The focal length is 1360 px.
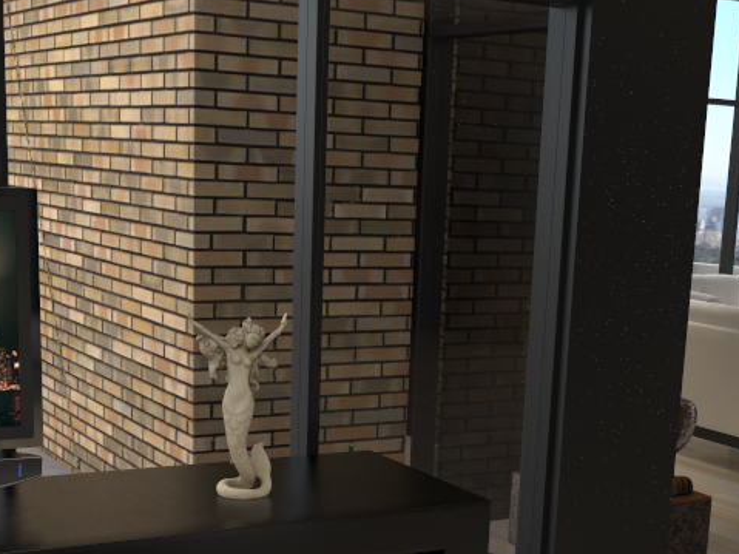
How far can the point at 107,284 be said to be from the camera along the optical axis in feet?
11.9

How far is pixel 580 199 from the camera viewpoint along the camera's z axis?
13.8 feet

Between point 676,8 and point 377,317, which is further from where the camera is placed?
point 676,8

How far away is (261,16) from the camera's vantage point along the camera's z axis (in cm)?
376

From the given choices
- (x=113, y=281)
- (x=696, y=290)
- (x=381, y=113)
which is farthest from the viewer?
(x=696, y=290)

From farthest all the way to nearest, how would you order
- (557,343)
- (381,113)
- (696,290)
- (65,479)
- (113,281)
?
(696,290) > (557,343) > (381,113) > (113,281) > (65,479)

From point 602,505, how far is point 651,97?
129 centimetres

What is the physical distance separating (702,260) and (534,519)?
5.90 meters

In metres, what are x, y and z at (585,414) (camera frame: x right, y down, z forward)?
(0.69, 0.43, 4.30)

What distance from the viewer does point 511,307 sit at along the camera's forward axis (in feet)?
13.9

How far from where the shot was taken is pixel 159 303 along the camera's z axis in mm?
3690

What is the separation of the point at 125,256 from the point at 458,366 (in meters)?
1.10

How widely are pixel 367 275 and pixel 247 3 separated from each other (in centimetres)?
80

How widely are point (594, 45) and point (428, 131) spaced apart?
582 mm

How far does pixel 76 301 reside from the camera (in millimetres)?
3580

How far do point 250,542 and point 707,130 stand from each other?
7.45 meters

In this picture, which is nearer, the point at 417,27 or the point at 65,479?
the point at 65,479

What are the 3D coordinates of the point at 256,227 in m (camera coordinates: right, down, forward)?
(-0.30, -0.13, 3.81)

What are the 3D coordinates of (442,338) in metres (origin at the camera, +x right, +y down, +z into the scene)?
(0.22, 0.19, 4.13)

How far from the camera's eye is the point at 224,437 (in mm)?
3812

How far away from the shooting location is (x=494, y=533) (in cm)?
430

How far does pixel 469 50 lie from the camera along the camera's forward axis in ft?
13.4

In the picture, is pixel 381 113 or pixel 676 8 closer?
pixel 381 113
